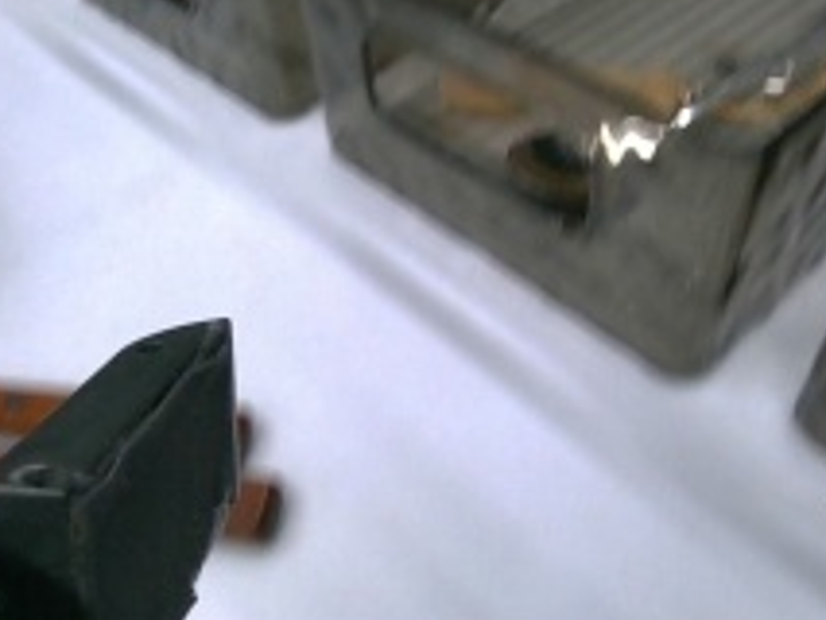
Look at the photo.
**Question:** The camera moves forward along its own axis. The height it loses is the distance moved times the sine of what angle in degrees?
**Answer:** 49

